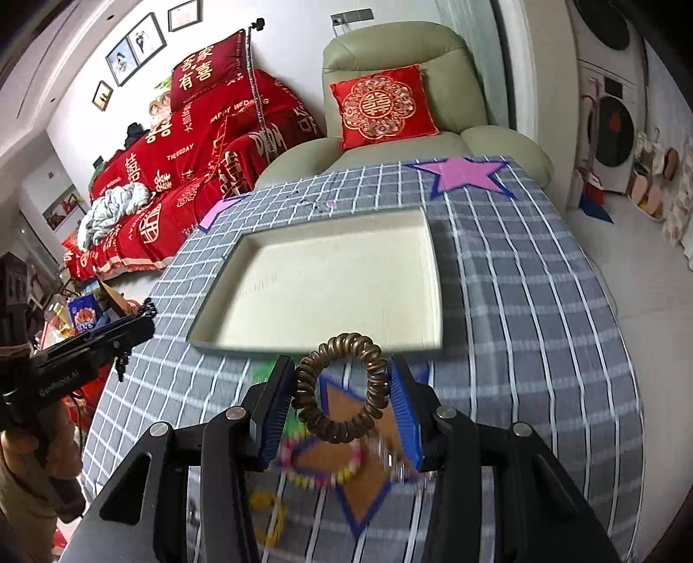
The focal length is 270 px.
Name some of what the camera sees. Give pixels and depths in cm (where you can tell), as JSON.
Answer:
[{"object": "pastel bead bracelet", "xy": [321, 464]}, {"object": "bronze spiral hair tie", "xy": [342, 390]}, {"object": "tray", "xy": [329, 282], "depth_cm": 33.0}]

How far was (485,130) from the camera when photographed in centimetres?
71.2

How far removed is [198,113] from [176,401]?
1831mm

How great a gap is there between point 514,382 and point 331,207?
0.389m

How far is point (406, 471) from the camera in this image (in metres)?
0.173

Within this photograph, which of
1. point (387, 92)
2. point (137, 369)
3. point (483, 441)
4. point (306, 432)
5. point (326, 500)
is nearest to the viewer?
point (483, 441)

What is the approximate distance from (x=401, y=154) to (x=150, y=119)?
2.095 meters

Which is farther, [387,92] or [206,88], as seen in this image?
[206,88]

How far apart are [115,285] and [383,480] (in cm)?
263.2

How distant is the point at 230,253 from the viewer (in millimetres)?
387

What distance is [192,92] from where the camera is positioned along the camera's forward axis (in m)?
1.184

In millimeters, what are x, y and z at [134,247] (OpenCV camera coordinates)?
(-1349, -321, 1350)

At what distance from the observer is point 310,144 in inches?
37.20

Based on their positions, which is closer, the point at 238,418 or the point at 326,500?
the point at 238,418

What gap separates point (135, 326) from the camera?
0.157 m

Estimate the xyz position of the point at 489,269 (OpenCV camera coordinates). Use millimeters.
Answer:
(176, -31, 277)

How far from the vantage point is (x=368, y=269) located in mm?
326

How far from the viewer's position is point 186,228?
1219 mm
